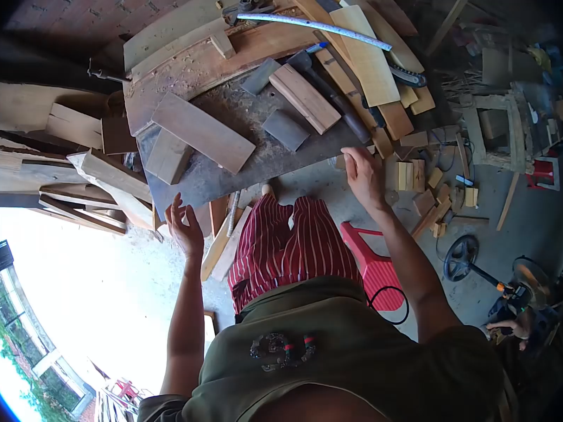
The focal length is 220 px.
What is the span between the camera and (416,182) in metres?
1.128

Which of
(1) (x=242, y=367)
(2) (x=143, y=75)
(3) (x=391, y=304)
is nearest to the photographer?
(1) (x=242, y=367)

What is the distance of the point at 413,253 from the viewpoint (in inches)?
13.17

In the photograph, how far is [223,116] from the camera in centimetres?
49.2

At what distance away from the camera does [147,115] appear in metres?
0.487

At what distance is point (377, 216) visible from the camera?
0.377 metres

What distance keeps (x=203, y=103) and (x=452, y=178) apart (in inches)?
60.60

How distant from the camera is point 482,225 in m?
1.250

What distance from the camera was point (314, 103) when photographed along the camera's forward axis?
42.5cm

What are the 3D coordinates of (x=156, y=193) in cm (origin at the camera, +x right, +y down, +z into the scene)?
(-36.0, -5.2, 55.0)

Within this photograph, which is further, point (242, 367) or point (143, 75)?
point (143, 75)

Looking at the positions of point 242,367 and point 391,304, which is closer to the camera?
point 242,367

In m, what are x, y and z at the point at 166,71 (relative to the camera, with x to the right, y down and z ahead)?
(-0.325, -0.400, 0.456)

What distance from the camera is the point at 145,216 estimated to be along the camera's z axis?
1041 millimetres

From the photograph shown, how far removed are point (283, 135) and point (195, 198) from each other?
0.278 m

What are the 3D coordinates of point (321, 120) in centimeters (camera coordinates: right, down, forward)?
(8.6, -19.4, 43.2)

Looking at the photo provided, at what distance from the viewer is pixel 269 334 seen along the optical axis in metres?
0.202

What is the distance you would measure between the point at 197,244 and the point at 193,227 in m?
0.039

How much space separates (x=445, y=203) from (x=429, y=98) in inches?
42.83

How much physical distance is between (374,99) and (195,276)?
0.550 meters

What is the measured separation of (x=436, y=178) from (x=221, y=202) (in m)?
1.362

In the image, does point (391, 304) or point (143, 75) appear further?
point (391, 304)

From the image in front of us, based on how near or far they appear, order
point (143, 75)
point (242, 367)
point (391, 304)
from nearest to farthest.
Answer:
1. point (242, 367)
2. point (143, 75)
3. point (391, 304)
